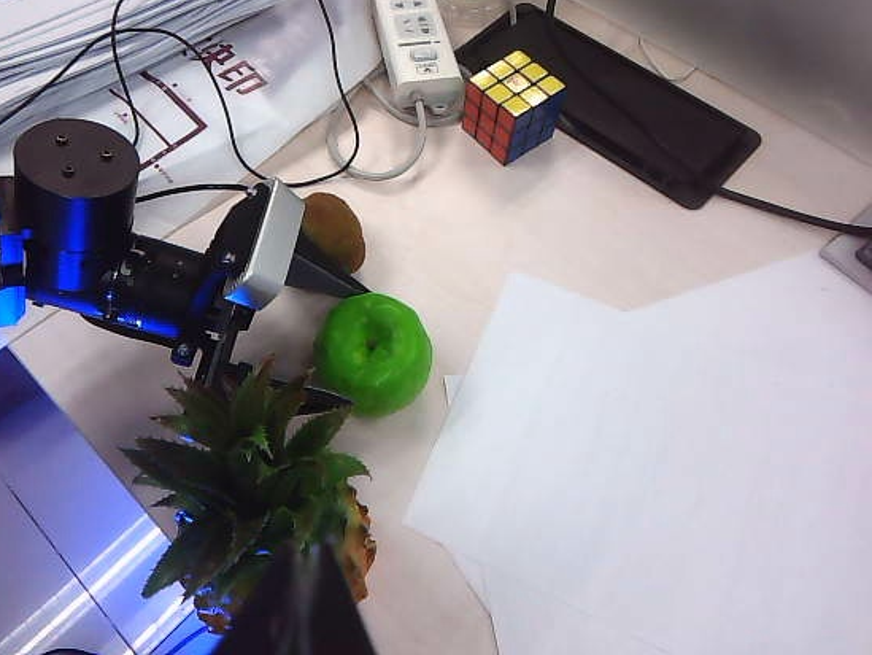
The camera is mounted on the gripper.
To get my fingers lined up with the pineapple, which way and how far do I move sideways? It comes to 41 mm left.
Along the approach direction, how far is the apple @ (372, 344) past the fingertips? 306 mm or so.
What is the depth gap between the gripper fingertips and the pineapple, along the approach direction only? About 136 mm along the axis.
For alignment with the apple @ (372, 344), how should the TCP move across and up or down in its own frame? Move the gripper 2 mm right and 199 mm down.
